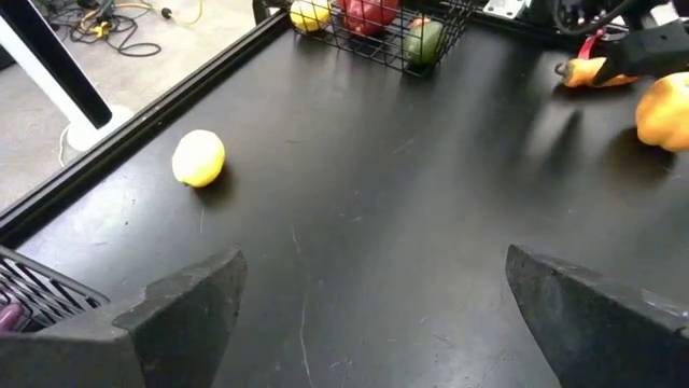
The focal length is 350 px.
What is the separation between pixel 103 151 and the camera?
0.407 metres

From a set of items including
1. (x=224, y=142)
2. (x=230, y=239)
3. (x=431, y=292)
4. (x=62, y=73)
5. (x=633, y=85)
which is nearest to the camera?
(x=431, y=292)

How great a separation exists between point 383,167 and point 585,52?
0.352 meters

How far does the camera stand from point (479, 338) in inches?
11.34

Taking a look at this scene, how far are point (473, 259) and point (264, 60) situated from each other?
16.22 inches

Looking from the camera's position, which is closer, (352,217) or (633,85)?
(352,217)

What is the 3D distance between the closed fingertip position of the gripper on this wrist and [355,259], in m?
0.227

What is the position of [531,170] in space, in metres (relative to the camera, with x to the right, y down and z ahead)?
(0.206, -0.030, 0.390)

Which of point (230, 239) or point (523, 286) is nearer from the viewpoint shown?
point (523, 286)

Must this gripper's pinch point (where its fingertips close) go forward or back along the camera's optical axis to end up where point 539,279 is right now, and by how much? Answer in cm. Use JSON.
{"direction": "back", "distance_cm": 2.0}

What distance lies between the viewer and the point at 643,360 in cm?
6.3

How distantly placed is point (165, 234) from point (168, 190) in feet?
0.190

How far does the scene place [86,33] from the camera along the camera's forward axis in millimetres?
2240

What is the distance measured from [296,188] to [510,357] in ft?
0.842

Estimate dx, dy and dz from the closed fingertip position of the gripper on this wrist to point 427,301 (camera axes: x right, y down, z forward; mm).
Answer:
(61, 73, 198)

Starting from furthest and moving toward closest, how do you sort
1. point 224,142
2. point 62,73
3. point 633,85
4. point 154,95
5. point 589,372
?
point 154,95 > point 62,73 > point 633,85 > point 224,142 > point 589,372

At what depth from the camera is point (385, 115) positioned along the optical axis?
44.8cm

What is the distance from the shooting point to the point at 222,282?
0.288ft

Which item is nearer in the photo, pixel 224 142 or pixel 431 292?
pixel 431 292

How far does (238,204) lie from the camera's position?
0.375 m

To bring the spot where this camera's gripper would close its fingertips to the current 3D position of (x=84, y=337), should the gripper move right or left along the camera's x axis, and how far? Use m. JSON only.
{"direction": "left", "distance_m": 0.049}

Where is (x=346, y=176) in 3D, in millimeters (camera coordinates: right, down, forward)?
(-2, -23, 392)

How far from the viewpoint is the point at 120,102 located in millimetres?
1831

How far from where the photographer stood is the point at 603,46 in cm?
50.0

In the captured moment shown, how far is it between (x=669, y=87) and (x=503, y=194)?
0.705 ft

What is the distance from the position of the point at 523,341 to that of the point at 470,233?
10.5 centimetres

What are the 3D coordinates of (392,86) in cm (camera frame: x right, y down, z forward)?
(6.2, -15.3, 48.3)
